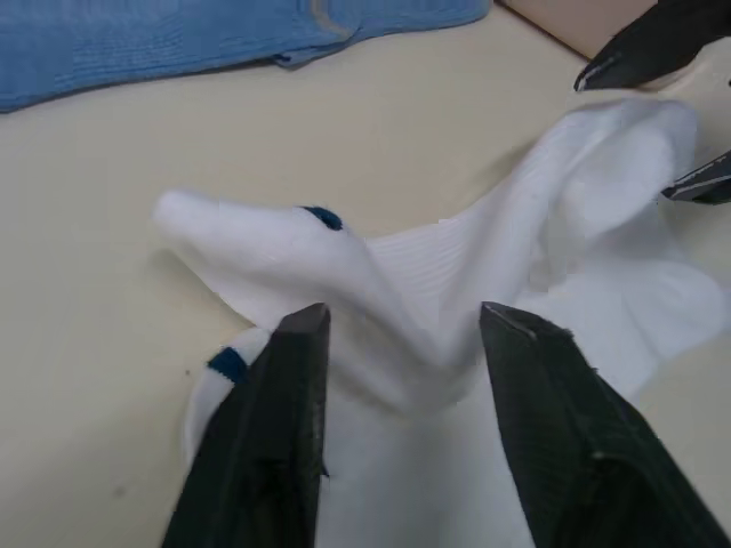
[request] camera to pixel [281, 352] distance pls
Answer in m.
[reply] 0.074 m
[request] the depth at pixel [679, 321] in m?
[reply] 0.168 m
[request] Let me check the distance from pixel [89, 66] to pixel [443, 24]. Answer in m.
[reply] 0.194 m
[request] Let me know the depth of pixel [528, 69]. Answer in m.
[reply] 0.268 m
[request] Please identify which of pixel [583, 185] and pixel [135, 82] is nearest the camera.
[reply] pixel [583, 185]
